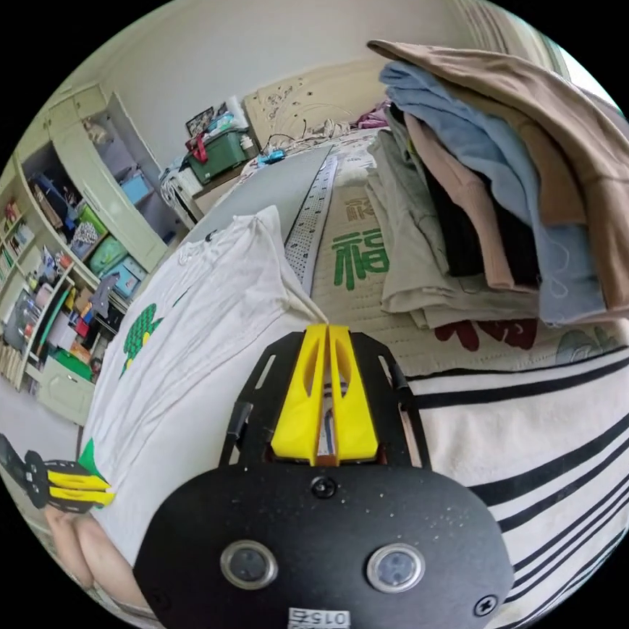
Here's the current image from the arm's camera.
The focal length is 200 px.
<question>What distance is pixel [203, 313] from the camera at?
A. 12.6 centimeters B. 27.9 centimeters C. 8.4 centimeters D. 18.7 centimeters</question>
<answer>B</answer>
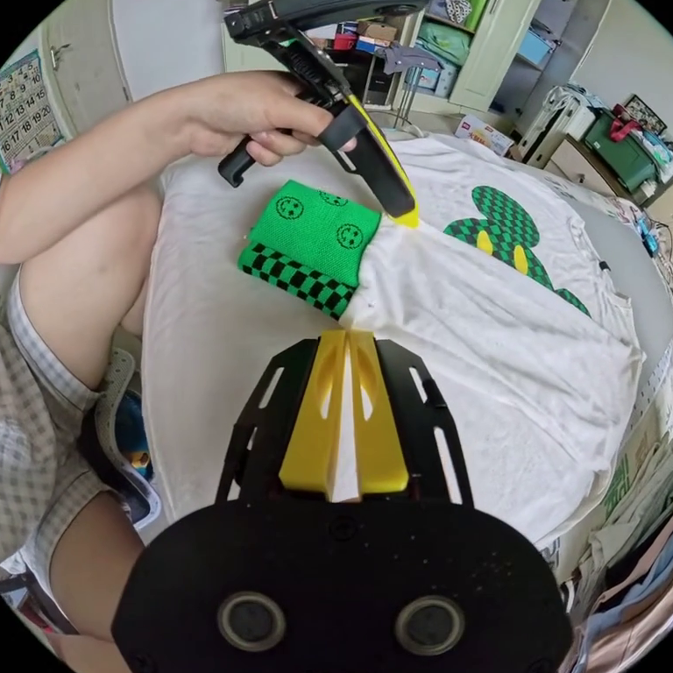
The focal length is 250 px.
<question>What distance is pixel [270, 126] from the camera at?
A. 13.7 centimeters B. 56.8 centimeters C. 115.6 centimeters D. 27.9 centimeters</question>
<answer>A</answer>
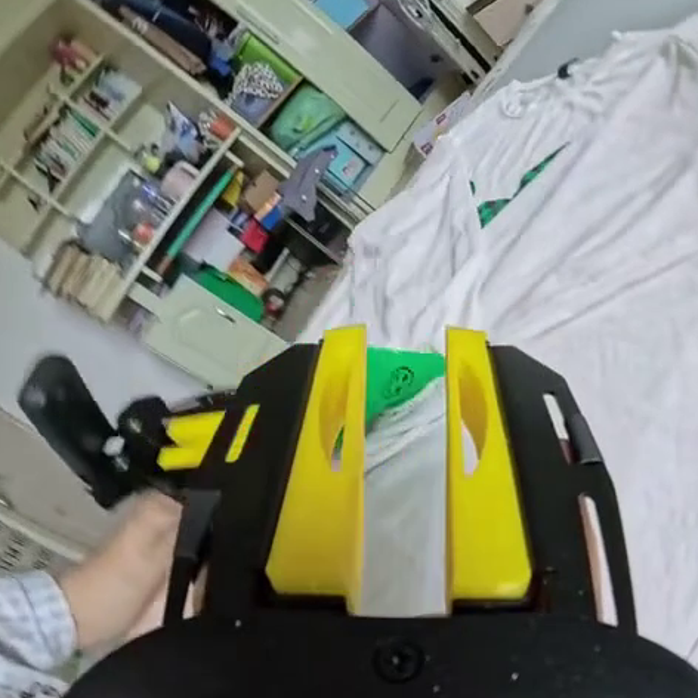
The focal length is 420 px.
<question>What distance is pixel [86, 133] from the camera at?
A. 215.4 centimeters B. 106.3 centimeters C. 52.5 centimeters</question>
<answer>A</answer>
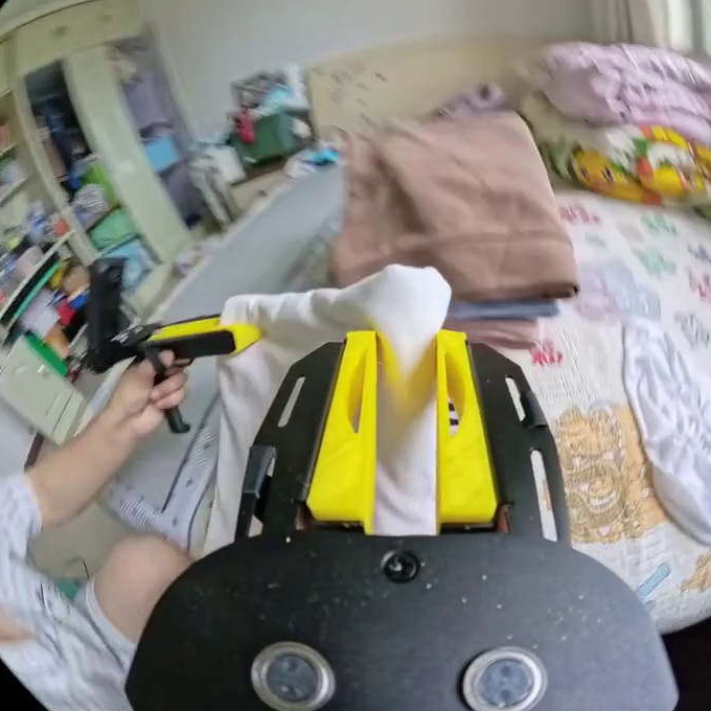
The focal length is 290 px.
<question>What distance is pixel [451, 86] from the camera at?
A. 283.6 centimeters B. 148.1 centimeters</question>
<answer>B</answer>
